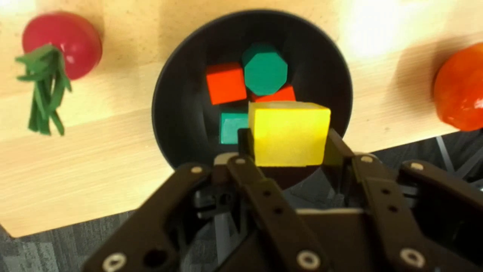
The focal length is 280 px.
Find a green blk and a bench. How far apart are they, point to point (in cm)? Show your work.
Green blk: at (231, 129), depth ≈ 26.8 cm
Bench: at (124, 132), depth ≈ 29.4 cm
Offset across the image ≈ 11.4 cm
Depth offset = 29.4 − 26.8 = 2.6 cm
Total distance = √(offset across the image² + depth offset²) = √(11.4² + 2.6²) = 11.7 cm
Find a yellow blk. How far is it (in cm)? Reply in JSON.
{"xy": [290, 136], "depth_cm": 15.0}
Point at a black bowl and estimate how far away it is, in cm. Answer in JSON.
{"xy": [181, 102], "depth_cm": 25.6}
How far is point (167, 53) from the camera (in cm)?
26.1
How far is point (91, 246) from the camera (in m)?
1.551
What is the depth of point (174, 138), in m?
0.251
